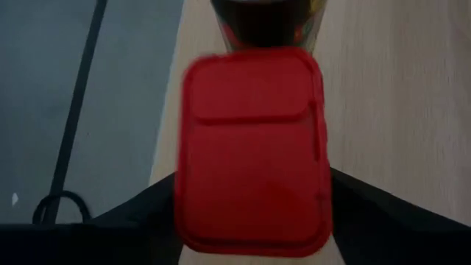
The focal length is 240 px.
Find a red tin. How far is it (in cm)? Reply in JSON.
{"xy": [250, 148], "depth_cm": 6.4}
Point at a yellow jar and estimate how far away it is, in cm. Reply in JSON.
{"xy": [266, 21], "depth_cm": 7.3}
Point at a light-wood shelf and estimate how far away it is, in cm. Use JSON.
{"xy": [397, 110], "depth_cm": 13.7}
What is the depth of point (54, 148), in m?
1.154
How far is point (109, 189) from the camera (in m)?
1.074
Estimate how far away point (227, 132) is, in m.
0.066
